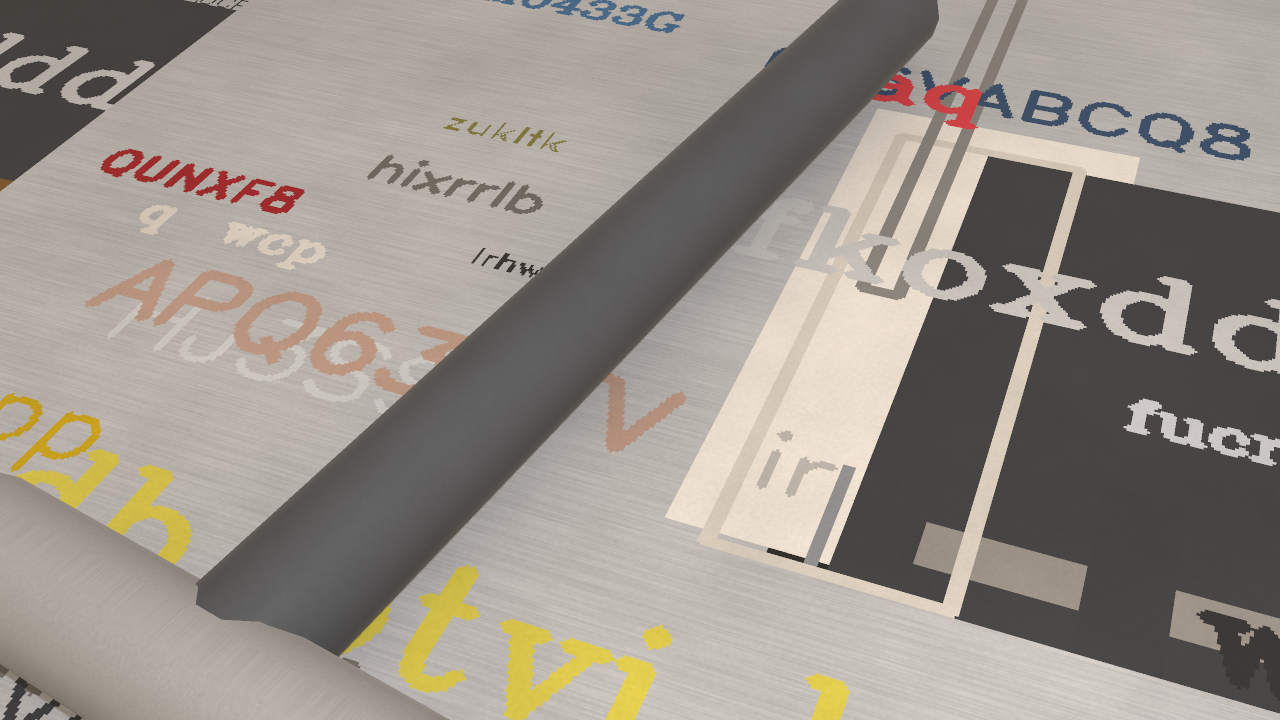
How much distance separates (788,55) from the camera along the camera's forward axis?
1.113 ft

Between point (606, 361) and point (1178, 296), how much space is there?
13.1 cm

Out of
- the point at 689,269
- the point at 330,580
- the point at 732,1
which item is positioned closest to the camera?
the point at 330,580

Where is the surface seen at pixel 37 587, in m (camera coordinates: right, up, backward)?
(-0.093, -0.035, -0.216)

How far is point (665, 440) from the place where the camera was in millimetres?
274

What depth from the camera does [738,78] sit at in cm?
38.0

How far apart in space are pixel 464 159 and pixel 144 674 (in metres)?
0.178

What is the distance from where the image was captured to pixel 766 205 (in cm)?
31.7

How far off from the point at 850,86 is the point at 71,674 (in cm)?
22.0

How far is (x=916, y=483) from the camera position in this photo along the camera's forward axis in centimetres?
26.5

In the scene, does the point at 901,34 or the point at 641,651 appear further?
the point at 901,34

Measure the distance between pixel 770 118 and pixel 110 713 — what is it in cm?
18.9

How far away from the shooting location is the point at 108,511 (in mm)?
262

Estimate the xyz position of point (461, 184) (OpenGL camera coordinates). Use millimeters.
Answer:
(-44, 43, -343)

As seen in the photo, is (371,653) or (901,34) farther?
(901,34)

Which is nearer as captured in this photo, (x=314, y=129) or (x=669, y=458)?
(x=669, y=458)

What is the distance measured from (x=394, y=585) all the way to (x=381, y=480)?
0.018m

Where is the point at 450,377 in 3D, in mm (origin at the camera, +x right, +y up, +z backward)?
(-34, -3, -251)

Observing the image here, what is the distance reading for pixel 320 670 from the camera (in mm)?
204

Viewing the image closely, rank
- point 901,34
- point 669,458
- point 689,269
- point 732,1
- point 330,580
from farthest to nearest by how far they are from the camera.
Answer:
point 732,1 → point 901,34 → point 689,269 → point 669,458 → point 330,580

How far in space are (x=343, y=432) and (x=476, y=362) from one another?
0.131 ft

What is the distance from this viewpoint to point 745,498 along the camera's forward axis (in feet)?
0.861

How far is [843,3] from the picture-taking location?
360 mm
